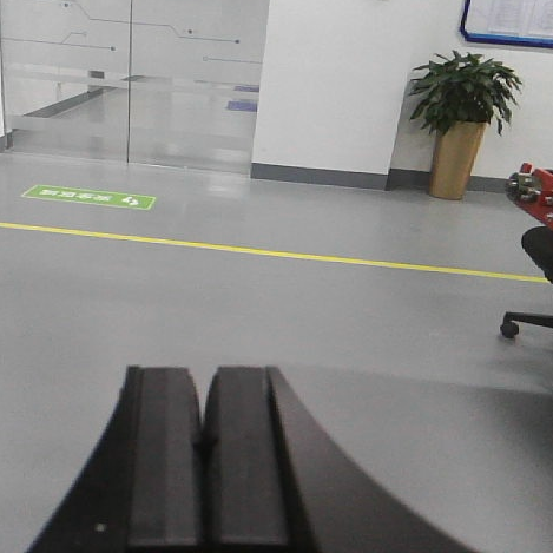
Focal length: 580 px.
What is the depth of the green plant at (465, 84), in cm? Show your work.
Actual size ≈ 41.4 cm
Edges: (461, 121), (470, 54)
Apparent size = sqrt((470 - 461)^2 + (121 - 54)^2) = 68 px
Distance = focal length * actual size / apparent size = 580 * 41.4 / 68 = 353.1 cm
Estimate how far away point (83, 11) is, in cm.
391.4
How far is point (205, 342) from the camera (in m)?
1.938
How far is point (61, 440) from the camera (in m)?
1.451
